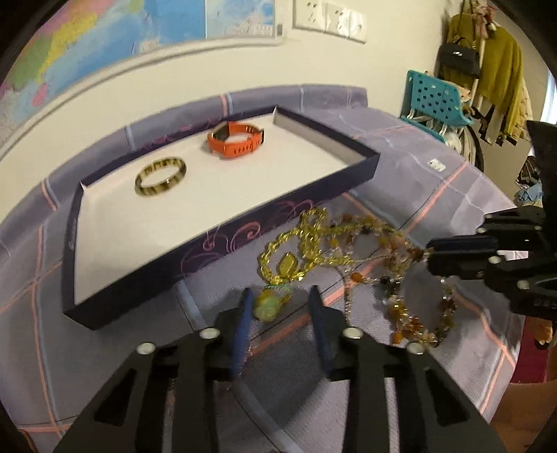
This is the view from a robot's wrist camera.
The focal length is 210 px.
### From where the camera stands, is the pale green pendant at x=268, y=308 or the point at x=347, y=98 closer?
the pale green pendant at x=268, y=308

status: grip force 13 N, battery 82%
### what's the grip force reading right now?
the grip force is 13 N.

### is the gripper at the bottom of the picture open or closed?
it's open

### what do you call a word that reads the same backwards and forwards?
a palindrome

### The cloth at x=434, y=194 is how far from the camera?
20.8 cm

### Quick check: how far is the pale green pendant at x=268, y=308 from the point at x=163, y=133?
31.1 cm

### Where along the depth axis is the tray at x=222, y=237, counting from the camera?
13.1 cm

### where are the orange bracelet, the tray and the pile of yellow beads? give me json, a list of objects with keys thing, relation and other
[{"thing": "orange bracelet", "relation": "in", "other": "tray"}, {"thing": "tray", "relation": "on", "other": "table"}, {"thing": "pile of yellow beads", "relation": "next to", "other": "tray"}]

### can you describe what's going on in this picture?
a table covered in a grey striped cloth holds a white tray with a dark rim, with an orange bracelet and a darker beaded one in it. beside the tray is a loose pile of yellow and brown beaded jewellery, with black gripper fingers reaching in from the bottom. in the background there's a teal chair, some hanging yellow clothing and white sockets or switches on the wall.

